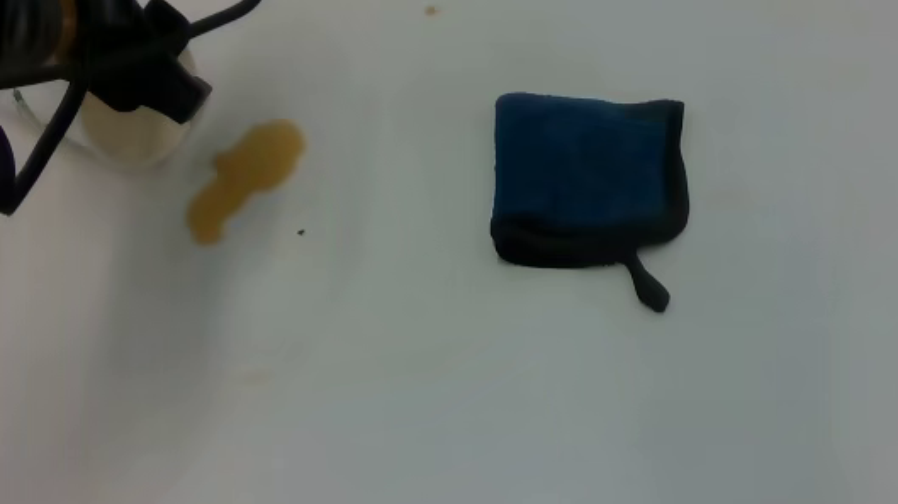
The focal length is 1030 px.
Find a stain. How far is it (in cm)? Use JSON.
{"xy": [262, 160], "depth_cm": 62.6}
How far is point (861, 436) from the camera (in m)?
0.510
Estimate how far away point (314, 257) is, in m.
0.585
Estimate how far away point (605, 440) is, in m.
0.516
